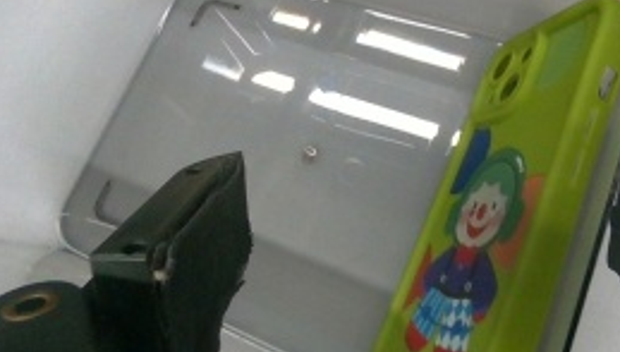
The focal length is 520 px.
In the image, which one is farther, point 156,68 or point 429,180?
point 156,68

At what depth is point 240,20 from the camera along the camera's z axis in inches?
10.96

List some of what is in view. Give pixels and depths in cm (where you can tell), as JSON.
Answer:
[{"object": "green phone case", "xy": [494, 221], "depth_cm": 16.2}, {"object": "clear plastic box", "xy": [231, 53]}]

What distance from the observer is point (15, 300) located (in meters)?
0.071

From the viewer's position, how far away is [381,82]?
244 millimetres

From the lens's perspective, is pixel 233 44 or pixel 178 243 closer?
pixel 178 243

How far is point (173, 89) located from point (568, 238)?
0.211 metres

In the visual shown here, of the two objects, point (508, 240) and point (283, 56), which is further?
point (283, 56)

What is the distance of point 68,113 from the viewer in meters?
0.263

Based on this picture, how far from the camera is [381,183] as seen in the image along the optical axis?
0.230 metres

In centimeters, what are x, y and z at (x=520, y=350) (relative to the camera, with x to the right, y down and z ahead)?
(5.6, 4.6, 13.3)

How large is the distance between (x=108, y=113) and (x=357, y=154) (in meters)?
0.137

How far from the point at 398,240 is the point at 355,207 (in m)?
0.025

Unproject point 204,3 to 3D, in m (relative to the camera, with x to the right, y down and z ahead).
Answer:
(-0.056, -0.094, 0.289)

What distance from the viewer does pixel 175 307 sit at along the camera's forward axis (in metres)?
0.072

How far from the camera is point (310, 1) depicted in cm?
26.8

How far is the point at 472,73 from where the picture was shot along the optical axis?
23.0 cm

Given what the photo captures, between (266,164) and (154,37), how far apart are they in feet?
0.336
